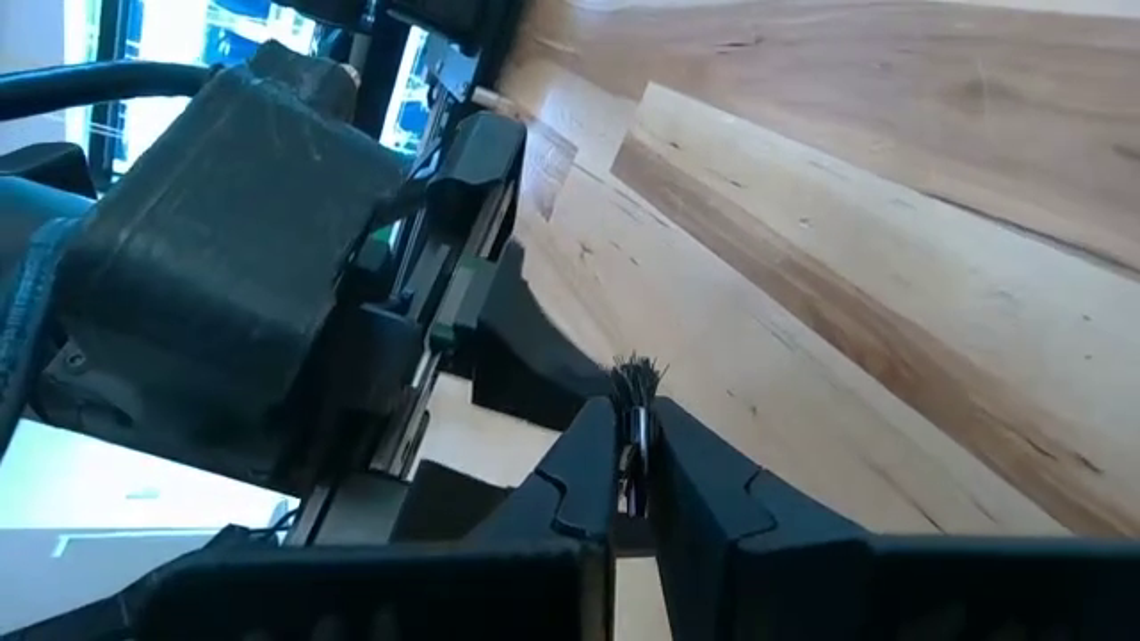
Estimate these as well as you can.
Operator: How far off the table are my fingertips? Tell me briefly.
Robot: The tips are 6.9 centimetres up.
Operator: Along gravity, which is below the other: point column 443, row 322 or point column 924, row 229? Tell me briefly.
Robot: It's point column 924, row 229.
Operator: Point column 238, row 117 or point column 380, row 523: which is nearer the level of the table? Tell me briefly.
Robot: It's point column 380, row 523.
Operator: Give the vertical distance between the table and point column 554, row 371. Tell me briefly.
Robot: Its height is 6.3 centimetres.
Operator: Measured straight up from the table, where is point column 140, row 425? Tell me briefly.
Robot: Its height is 15.0 centimetres.
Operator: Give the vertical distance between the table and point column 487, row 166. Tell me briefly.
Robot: It's 8.5 centimetres up.
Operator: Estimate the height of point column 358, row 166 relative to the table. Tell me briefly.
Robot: It's 12.4 centimetres up.
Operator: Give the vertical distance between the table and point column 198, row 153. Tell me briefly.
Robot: Its height is 14.7 centimetres.
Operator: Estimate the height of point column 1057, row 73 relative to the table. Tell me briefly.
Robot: It's 0.0 centimetres up.
